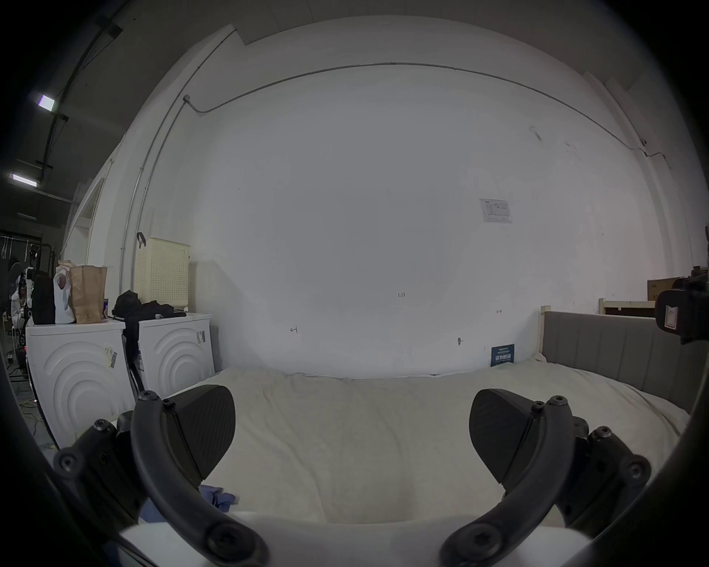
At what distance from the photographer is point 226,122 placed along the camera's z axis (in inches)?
56.34

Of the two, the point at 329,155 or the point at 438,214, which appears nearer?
the point at 438,214

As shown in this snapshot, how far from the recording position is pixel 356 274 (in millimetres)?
1183

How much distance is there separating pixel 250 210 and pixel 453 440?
1.646m

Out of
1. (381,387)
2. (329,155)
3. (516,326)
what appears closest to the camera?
(381,387)

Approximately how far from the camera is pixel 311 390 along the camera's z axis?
0.892 metres

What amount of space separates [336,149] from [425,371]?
1521mm

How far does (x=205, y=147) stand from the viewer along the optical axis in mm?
1444

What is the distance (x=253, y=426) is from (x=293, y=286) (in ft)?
2.703

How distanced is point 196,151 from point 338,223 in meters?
1.845

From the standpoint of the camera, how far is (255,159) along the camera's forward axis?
1332 millimetres

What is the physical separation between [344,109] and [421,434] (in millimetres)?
1986

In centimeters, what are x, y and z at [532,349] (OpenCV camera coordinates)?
(115.7, 42.4, 100.5)

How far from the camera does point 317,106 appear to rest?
4.247ft

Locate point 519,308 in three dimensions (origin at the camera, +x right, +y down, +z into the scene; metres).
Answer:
(1.022, 0.150, 1.044)

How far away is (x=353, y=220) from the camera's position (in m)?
1.204

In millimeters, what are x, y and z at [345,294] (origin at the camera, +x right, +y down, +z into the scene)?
(-51, 55, 1183)

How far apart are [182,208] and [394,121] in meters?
1.934

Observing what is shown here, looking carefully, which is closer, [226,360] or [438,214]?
[438,214]

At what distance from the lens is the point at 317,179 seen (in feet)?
4.101

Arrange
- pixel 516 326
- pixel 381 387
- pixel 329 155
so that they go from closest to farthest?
pixel 381 387 → pixel 516 326 → pixel 329 155

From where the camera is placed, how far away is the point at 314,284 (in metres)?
1.210

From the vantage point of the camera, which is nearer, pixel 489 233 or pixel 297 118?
pixel 489 233
